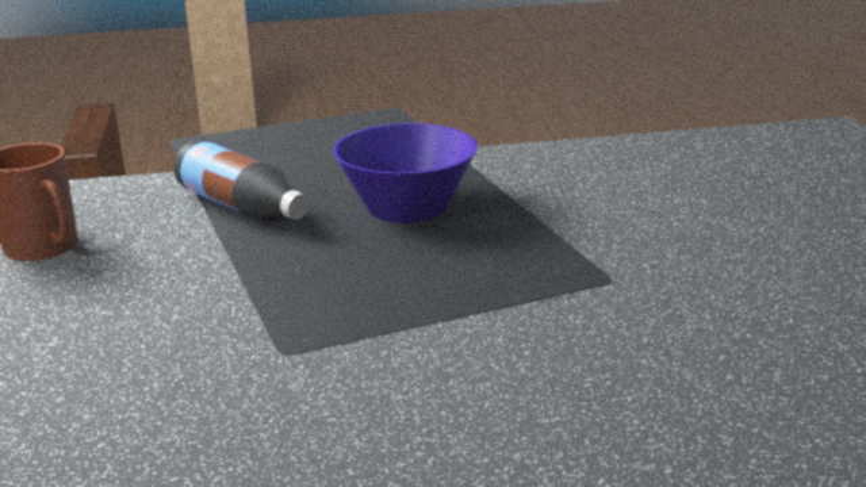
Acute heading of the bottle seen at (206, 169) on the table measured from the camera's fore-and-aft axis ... 46 deg
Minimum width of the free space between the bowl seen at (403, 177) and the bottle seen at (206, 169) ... 5.2 centimetres
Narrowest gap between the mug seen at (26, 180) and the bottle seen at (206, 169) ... 13.8 centimetres
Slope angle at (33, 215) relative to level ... 89 deg
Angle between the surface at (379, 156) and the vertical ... 26 deg
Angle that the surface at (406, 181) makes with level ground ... 64 deg
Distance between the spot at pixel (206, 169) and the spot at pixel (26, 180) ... 20.8 centimetres
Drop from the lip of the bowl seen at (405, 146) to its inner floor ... 6.9 centimetres
